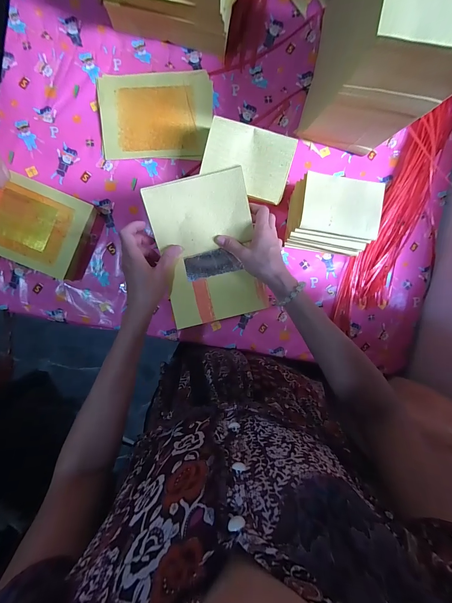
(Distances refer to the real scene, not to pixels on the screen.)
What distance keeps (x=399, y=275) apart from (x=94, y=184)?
2.328 feet

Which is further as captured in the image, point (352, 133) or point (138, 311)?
point (352, 133)

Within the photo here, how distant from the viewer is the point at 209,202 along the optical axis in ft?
1.436

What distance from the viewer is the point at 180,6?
19.28 inches

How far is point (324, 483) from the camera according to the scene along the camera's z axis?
22.6cm

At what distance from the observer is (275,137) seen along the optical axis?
50.9 centimetres

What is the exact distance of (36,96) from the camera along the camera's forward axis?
558 mm

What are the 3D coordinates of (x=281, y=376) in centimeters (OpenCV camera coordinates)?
(10.8, 14.5, 53.6)

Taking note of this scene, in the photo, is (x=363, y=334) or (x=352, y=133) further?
(x=363, y=334)

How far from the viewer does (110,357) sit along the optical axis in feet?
1.272

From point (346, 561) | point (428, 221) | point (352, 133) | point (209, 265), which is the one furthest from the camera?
point (428, 221)

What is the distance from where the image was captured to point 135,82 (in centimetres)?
57.5

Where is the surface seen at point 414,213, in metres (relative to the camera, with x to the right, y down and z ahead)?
(0.429, -0.200, 0.631)

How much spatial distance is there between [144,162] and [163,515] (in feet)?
1.991

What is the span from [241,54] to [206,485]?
0.762 m

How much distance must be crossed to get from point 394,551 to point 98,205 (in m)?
0.669

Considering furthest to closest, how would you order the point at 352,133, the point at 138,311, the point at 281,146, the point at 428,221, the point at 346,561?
the point at 428,221 → the point at 352,133 → the point at 281,146 → the point at 138,311 → the point at 346,561

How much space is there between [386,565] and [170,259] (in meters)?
0.402

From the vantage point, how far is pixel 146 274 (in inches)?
16.40

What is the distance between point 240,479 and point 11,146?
0.719 meters

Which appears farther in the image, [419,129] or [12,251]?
[419,129]

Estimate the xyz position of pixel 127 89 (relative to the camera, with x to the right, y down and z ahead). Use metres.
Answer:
(-0.202, -0.436, 0.573)

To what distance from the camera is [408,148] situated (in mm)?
613
